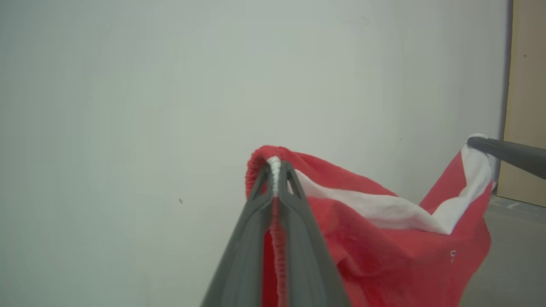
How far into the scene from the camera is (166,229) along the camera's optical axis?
316mm

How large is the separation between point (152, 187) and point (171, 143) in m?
0.072

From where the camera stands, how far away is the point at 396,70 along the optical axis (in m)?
0.542

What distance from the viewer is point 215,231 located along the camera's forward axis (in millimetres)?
354

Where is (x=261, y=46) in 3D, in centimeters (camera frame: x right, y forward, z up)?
(-2.3, 36.2, 20.7)

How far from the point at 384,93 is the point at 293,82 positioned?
0.926ft

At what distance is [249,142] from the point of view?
0.368 meters

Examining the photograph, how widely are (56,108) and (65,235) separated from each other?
6.45 inches

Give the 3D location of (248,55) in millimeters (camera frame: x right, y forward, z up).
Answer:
(-46, 352, 185)

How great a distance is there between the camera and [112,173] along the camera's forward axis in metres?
0.276

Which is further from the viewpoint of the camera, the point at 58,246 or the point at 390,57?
the point at 390,57

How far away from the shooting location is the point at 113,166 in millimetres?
276

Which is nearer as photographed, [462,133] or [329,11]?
[329,11]

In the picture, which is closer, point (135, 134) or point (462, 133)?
point (135, 134)

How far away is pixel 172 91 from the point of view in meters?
0.302

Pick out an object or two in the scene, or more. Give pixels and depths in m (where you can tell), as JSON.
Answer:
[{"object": "beige panel", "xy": [529, 85]}, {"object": "pale wall", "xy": [128, 85], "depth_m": 0.276}, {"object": "white band", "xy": [383, 209]}]

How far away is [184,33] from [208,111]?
11.9 cm

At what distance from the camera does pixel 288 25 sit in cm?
38.2
